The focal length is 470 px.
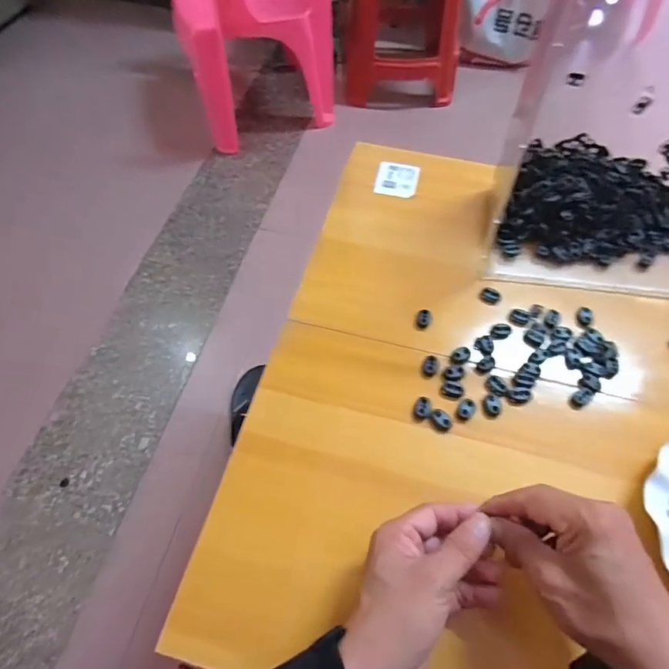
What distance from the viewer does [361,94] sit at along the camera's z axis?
159.7cm

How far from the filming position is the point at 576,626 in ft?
0.887

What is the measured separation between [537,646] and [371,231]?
0.416 meters

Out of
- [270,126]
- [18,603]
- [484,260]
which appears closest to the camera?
[484,260]

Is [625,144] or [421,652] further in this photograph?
[625,144]

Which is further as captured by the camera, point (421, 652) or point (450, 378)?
point (450, 378)

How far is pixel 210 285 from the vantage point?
1108mm

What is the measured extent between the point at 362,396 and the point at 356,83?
1.451m

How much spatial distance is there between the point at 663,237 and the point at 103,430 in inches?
38.06

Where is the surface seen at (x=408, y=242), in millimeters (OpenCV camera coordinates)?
(83, -103, 525)

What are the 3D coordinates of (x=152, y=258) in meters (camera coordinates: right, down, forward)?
(-0.454, -0.189, 1.167)

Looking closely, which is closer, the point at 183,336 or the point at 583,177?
the point at 583,177

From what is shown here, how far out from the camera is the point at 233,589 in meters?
0.375

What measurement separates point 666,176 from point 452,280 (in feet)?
0.959

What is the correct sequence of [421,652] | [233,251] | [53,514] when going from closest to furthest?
1. [421,652]
2. [53,514]
3. [233,251]

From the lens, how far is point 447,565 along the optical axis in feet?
0.995

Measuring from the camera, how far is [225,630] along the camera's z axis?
1.193 ft

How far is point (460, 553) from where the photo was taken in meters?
0.309

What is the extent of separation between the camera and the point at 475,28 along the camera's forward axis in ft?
5.075

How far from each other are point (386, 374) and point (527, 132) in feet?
1.093

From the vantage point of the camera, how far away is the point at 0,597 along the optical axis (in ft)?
2.541

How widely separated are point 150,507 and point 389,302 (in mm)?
669

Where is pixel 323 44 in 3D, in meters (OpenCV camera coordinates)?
(-0.031, -0.802, 1.295)
